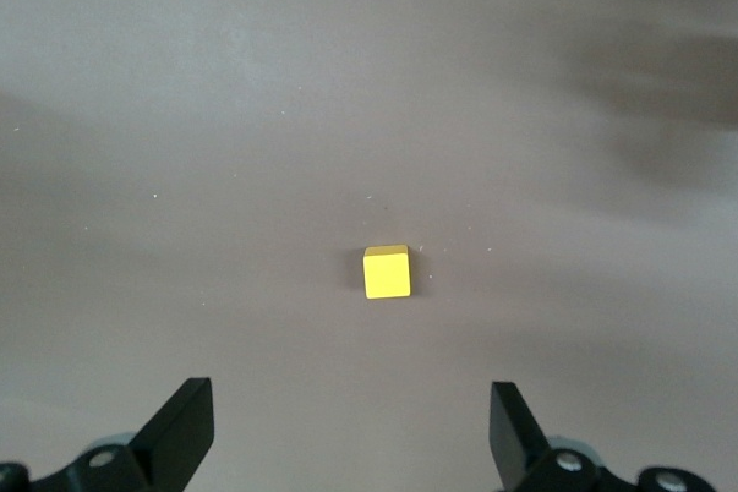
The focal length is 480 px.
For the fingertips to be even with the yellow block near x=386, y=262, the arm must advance 360 millimeters.
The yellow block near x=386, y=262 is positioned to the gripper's right.
